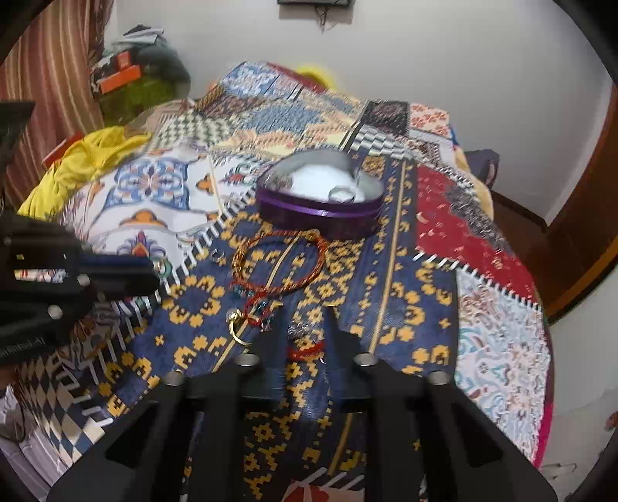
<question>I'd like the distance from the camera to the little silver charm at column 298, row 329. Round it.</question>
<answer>13 cm.</answer>
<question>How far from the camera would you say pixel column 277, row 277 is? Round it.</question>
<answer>15 cm.</answer>
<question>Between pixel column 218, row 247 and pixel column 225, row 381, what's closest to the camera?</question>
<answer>Pixel column 225, row 381.</answer>
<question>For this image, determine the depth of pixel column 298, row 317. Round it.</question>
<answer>13 cm.</answer>
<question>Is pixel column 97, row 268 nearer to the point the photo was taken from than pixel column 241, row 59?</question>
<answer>Yes.</answer>
